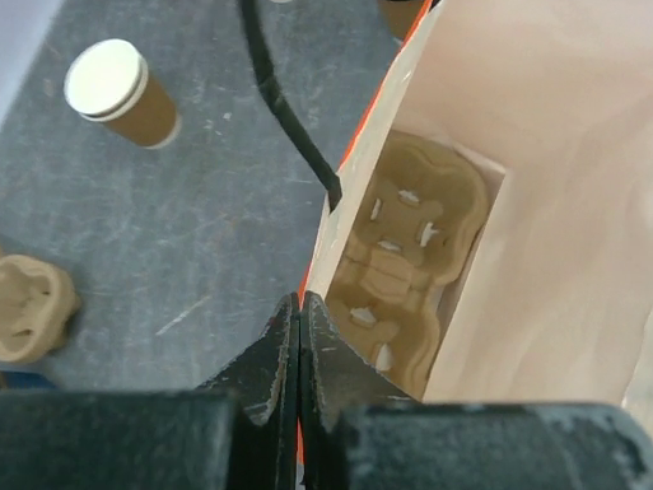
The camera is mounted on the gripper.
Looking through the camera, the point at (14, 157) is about 64.7 centimeters away.
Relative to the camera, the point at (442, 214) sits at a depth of 23.6 centimeters.
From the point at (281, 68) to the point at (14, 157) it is 38.5 centimeters.
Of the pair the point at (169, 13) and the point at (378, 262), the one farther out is the point at (169, 13).
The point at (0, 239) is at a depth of 61.0 centimeters.
